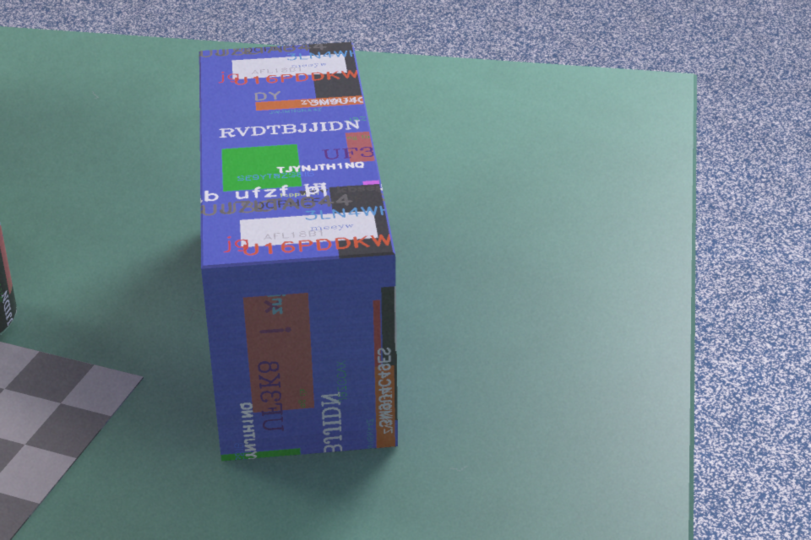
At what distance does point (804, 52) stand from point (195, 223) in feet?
5.785

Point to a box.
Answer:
(295, 254)

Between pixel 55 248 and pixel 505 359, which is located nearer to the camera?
pixel 505 359

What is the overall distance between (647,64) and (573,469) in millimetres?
1765

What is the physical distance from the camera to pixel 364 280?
528mm

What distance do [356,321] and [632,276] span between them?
17.8cm

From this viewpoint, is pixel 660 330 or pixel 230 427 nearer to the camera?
pixel 230 427

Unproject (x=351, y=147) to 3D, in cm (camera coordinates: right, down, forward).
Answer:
(-2.1, -4.8, 58.3)

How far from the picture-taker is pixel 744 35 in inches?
92.02

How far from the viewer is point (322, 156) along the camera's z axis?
0.578 metres

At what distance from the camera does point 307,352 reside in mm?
543

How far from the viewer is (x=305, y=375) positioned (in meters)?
0.549

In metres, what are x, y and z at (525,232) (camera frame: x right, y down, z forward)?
(0.057, -0.018, 0.699)

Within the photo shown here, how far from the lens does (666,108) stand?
797mm

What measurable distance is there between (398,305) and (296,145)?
0.332 feet

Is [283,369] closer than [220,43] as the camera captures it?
Yes

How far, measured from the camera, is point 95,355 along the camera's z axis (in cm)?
62.4

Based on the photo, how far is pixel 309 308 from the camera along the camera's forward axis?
53.2cm
